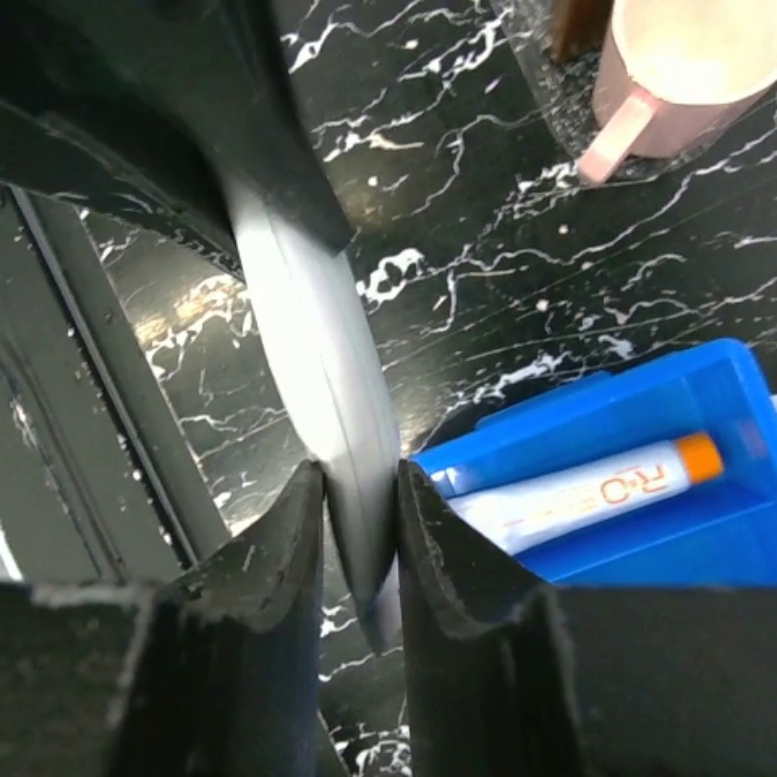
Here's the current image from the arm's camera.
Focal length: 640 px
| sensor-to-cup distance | 28.0 centimetres. |
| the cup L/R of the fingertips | Right. |
